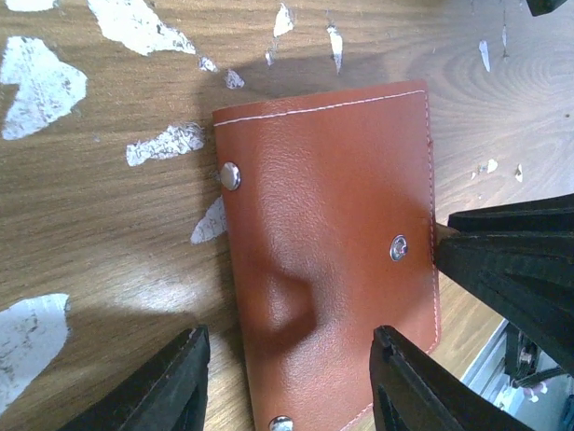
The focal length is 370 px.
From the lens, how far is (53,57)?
0.068 meters

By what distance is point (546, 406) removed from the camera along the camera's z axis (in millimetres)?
496

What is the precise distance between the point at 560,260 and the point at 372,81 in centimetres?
8.5

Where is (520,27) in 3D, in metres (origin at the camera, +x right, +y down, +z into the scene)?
(0.158, -0.127, 0.246)

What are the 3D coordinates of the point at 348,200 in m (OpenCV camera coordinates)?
(0.018, -0.004, 0.105)

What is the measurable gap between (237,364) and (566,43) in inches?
16.18

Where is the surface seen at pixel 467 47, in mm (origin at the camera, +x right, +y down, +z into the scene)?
(95, -88, 192)

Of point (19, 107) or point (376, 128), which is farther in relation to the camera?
point (376, 128)

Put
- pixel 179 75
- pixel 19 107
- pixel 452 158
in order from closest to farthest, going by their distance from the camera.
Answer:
1. pixel 19 107
2. pixel 179 75
3. pixel 452 158

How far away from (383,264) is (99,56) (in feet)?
0.315

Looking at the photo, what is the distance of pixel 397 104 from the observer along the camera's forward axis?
113 millimetres

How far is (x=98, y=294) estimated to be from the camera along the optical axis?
0.078 meters

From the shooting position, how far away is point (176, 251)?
0.090m

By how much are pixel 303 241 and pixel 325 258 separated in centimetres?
1.0

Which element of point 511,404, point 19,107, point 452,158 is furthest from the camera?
point 511,404

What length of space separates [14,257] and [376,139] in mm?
93

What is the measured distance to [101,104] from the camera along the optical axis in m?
0.074

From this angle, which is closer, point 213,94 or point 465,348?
point 213,94

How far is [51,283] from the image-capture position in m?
0.072

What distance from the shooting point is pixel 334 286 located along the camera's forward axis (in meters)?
0.106

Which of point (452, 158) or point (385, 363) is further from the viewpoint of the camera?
point (452, 158)

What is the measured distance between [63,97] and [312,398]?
0.331 feet

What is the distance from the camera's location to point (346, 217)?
0.105m
